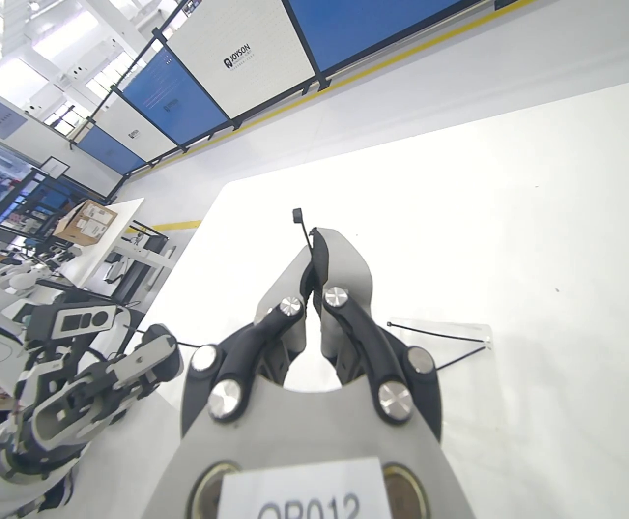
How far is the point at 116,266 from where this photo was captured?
97.58 inches

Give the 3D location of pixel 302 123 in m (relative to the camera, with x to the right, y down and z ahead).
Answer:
(-0.141, -1.165, 2.063)

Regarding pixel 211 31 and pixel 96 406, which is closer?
pixel 96 406

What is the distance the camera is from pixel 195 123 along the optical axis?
308.3 centimetres

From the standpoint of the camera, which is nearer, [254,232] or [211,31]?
[254,232]

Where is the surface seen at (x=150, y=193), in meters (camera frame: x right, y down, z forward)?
(-2.646, -0.864, 3.439)

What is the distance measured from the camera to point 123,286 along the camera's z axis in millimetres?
2161

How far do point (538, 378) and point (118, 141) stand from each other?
5604mm

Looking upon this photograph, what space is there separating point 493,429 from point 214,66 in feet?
10.64

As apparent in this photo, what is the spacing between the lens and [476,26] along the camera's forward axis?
4.909ft

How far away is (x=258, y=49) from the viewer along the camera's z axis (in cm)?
209.9

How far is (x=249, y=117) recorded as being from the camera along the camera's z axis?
2793mm

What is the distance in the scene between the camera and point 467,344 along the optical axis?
241 millimetres

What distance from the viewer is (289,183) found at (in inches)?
22.39

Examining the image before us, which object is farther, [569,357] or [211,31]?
[211,31]

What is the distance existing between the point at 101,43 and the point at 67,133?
1713 mm

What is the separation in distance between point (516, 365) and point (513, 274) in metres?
0.10

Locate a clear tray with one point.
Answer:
(483, 330)
